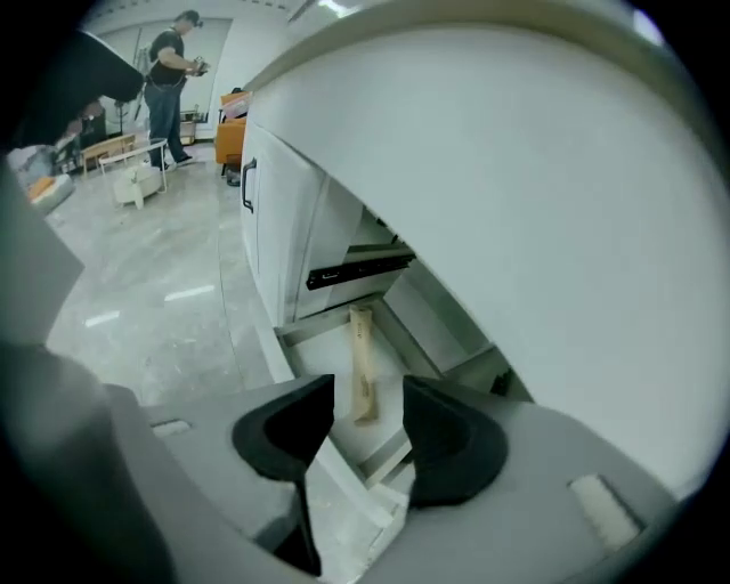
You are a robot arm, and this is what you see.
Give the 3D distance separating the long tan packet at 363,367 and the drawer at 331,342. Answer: about 7.4 centimetres
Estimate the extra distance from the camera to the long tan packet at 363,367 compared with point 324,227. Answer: about 12.3 centimetres
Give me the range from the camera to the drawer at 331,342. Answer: about 30.6 centimetres
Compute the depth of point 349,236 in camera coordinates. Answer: about 18.6 centimetres
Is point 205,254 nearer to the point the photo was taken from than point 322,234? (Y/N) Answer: N
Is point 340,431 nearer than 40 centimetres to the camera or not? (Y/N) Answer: Y
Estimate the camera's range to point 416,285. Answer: about 58.9 centimetres
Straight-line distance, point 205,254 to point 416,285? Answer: about 102.3 centimetres
